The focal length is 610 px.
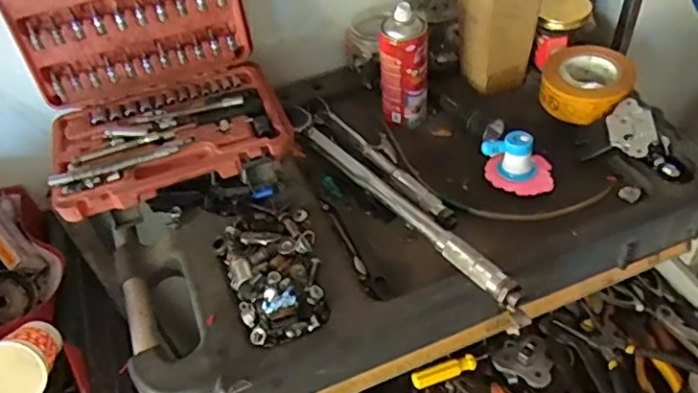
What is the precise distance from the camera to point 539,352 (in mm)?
810

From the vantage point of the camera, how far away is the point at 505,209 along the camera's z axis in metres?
0.773

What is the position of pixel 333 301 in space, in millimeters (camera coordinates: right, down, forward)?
(-18, 116, 676)

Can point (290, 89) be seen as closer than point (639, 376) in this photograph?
No

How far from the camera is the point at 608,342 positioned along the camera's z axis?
2.643 feet

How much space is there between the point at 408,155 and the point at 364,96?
0.131m

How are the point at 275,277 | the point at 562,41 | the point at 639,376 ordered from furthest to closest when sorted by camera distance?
the point at 562,41, the point at 639,376, the point at 275,277

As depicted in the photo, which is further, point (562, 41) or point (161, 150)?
point (562, 41)

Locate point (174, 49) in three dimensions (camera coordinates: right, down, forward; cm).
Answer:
(-22.7, -19.1, 79.4)

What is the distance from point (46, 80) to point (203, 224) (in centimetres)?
26.8

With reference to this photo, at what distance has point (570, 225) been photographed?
718 mm

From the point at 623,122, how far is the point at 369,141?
33.4 cm

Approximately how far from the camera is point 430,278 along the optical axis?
0.701 m

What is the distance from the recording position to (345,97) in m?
0.931

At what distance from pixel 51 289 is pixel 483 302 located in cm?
59.8

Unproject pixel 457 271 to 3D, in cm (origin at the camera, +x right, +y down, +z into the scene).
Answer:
(12.1, 8.4, 68.1)

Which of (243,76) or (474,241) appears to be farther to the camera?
(243,76)

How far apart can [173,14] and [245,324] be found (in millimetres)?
396

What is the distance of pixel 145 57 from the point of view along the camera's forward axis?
78.9 centimetres

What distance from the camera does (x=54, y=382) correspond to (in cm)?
67.2

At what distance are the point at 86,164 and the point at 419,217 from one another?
0.393 metres

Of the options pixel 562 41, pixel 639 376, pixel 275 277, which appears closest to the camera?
pixel 275 277

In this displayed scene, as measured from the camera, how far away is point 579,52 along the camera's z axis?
2.861 feet
